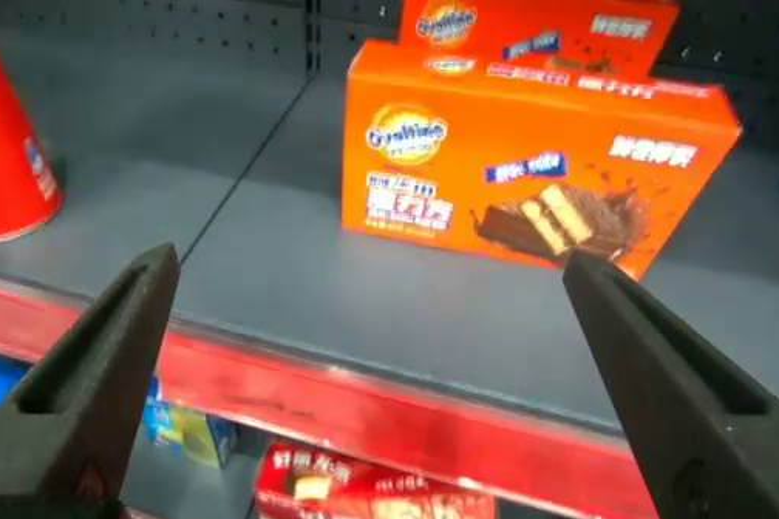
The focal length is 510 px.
Prompt: open gripper how much for the box (mm)? A rough figure will do.
Response: I'd say 106 millimeters.

Prompt: What's the depth to the box (mm)? A rough figure will do.
Response: Estimated at 246 millimeters.

Prompt: Compute the real length of the box. Report lengths in mm. A rough figure will do.
Response: Maybe 173 millimeters.

